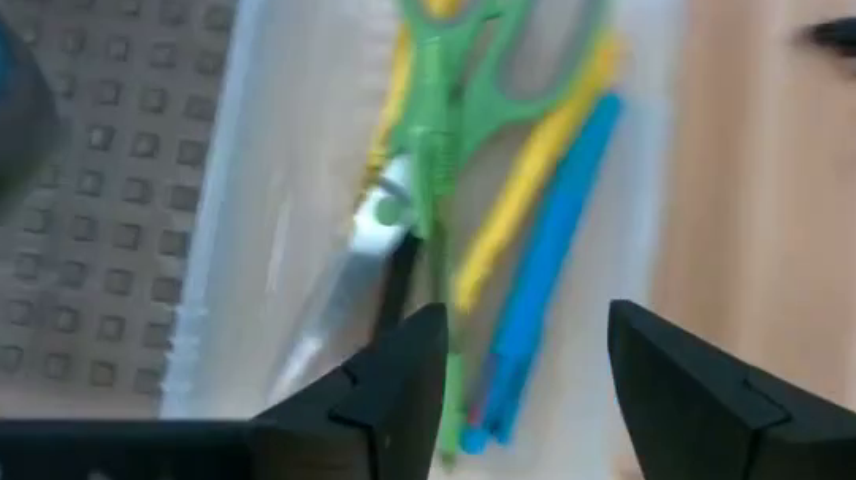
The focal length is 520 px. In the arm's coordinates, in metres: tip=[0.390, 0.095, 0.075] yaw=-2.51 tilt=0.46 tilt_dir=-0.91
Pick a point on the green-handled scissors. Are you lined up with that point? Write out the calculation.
Green-handled scissors: pixel (450, 99)
Spot straight below the gripper: (516, 315)
Offset right in the image ≈ -0.022 m
Offset up in the image ≈ 0.071 m
Image right, in the arm's axes = (cos(yaw), sin(yaw)) = (cos(-2.51), sin(-2.51)) = (-0.807, -0.590)
Image up, in the arm's axes = (-sin(yaw), cos(yaw)) = (0.590, -0.807)
Move = offset right × image right + offset up × image up = -0.022 × (-0.807, -0.590) + 0.071 × (0.590, -0.807) = (0.060, -0.044) m
Target = tip + move = (0.390, 0.095) + (0.060, -0.044) = (0.450, 0.051) m
Distance to move = √(0.060² + (-0.044)²) = 0.074 m
Lined up (within 0.02 m)? 0.074 ≥ 0.02, so no
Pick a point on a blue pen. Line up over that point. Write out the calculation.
Blue pen: pixel (547, 266)
Spot straight below the gripper: (516, 315)
Offset right in the image ≈ 0.010 m
Offset up in the image ≈ 0.016 m
Image right, in the arm's axes = (cos(yaw), sin(yaw)) = (cos(-2.51), sin(-2.51)) = (-0.807, -0.590)
Image up, in the arm's axes = (-sin(yaw), cos(yaw)) = (0.590, -0.807)
Move = offset right × image right + offset up × image up = 0.010 × (-0.807, -0.590) + 0.016 × (0.590, -0.807) = (0.001, -0.019) m
Target = tip + move = (0.390, 0.095) + (0.001, -0.019) = (0.391, 0.076) m
Distance to move = √(0.001² + (-0.019)²) = 0.019 m
Lined up before moving (within 0.02 m)? 0.019 < 0.02, so yes
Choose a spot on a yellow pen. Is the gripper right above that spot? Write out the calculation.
Yellow pen: pixel (528, 171)
Spot straight below the gripper: (516, 315)
Offset right in the image ≈ 0.005 m
Offset up in the image ≈ 0.049 m
Image right, in the arm's axes = (cos(yaw), sin(yaw)) = (cos(-2.51), sin(-2.51)) = (-0.807, -0.590)
Image up, in the arm's axes = (-sin(yaw), cos(yaw)) = (0.590, -0.807)
Move = offset right × image right + offset up × image up = 0.005 × (-0.807, -0.590) + 0.049 × (0.590, -0.807) = (0.025, -0.042) m
Target = tip + move = (0.390, 0.095) + (0.025, -0.042) = (0.415, 0.053) m
Distance to move = √(0.025² + (-0.042)²) = 0.049 m
Lined up (within 0.02 m)? 0.049 ≥ 0.02, so no
